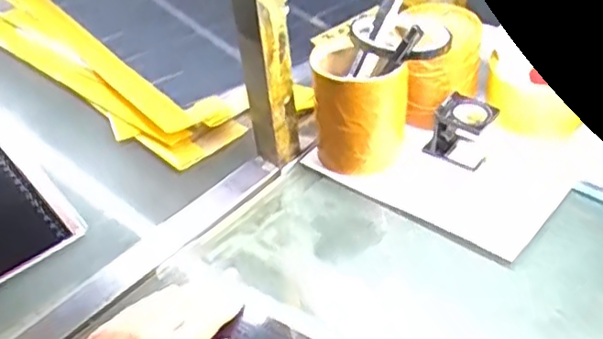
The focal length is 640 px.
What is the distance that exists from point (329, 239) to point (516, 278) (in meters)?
0.15

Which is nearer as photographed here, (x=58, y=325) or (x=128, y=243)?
(x=58, y=325)

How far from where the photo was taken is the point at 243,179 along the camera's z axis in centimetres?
57.6

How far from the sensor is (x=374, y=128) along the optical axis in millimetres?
536

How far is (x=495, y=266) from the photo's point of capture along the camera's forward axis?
47.8cm

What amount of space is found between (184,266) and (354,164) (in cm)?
17.2

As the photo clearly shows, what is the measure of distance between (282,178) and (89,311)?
20.1cm

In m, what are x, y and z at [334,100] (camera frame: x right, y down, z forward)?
(0.027, -0.057, 0.530)

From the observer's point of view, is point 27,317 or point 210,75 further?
point 210,75

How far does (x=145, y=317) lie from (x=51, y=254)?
0.14 metres

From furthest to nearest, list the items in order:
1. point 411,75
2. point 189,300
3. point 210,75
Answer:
1. point 210,75
2. point 411,75
3. point 189,300

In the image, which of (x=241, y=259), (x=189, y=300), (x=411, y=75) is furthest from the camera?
(x=411, y=75)

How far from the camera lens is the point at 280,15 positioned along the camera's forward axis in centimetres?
49.8

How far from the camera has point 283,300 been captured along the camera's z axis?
1.585 feet

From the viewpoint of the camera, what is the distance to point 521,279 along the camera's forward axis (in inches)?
18.45

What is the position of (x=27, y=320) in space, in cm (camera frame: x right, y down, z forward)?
(-20.8, 11.5, 48.6)

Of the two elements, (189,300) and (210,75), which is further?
(210,75)

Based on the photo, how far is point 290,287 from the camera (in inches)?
19.47

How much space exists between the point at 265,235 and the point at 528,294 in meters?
0.21

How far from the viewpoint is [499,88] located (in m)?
0.60

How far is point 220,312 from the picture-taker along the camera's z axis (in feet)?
1.50

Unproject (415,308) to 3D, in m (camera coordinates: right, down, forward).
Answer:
(0.084, 0.103, 0.473)

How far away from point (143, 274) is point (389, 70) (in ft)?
0.84
